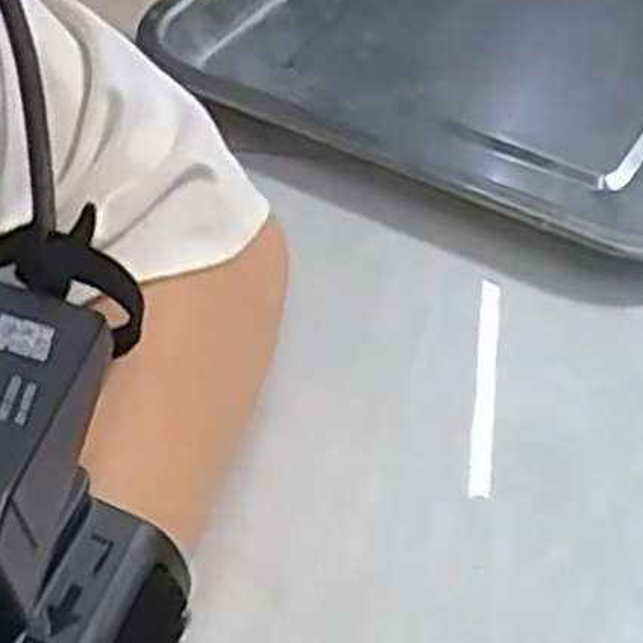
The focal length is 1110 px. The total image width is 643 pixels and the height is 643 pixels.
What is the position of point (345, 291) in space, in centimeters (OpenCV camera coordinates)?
(0.9, -1.0, 39.7)

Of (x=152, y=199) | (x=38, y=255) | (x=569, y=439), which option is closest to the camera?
(x=38, y=255)

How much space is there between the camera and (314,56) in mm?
487

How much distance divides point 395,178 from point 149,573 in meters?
0.22

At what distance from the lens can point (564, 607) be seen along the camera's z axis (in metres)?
0.30

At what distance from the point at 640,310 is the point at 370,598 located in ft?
0.48

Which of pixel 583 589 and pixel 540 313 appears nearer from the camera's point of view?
pixel 583 589

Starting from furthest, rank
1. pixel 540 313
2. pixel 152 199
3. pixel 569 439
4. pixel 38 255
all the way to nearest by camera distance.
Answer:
pixel 540 313, pixel 569 439, pixel 152 199, pixel 38 255

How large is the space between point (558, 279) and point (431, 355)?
0.06 m

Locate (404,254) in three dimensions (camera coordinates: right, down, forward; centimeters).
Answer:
(3.1, -2.4, 40.7)

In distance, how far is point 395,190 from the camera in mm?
423

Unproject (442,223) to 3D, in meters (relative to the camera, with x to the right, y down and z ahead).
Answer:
(0.045, -0.036, 0.410)

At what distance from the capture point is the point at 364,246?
411 mm

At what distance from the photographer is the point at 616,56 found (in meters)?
0.51

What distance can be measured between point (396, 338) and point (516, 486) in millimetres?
70

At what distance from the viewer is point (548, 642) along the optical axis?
0.30m

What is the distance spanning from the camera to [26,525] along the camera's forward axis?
19.4cm

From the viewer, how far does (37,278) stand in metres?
0.24

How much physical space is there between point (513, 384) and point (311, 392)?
67 mm

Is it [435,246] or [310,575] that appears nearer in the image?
[310,575]

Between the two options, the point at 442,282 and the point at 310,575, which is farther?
the point at 442,282

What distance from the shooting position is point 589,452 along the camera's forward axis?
13.52 inches

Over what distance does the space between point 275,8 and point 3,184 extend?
29.9cm
